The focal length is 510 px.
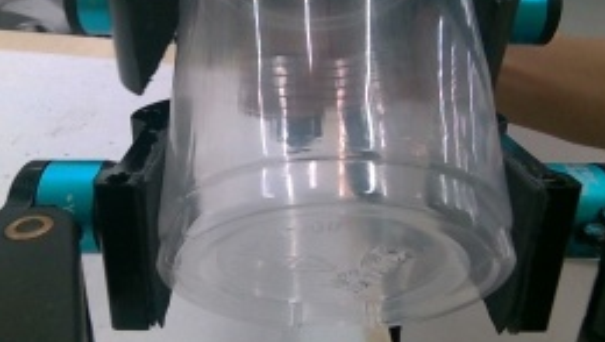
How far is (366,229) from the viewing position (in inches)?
2.94

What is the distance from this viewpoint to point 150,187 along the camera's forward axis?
0.267 feet

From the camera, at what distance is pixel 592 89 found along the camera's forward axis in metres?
0.29

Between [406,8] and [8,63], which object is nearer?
[406,8]

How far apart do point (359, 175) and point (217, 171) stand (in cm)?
2.1

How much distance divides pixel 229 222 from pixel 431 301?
41mm

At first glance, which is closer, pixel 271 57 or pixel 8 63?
pixel 271 57

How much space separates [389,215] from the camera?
0.235ft

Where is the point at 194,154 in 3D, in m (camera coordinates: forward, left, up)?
(0.079, 0.017, 0.003)

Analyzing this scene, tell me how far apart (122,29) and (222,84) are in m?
0.04

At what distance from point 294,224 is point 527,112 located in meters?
0.26

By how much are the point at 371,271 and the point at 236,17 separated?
4.7 centimetres

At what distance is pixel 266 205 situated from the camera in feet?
0.23

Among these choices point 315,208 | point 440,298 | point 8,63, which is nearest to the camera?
point 315,208

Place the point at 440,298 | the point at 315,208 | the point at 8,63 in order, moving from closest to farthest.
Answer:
the point at 315,208 → the point at 440,298 → the point at 8,63

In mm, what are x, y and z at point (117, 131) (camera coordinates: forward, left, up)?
(389, 147, 31)

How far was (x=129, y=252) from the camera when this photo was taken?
0.08 meters

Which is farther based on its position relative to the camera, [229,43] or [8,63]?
[8,63]

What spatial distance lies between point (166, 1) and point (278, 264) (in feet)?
0.24

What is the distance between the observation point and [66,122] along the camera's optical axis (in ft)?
1.28

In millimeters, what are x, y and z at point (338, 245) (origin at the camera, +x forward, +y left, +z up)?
(78, -5, -11)

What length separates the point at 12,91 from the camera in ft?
1.40

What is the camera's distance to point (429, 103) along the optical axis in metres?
0.08
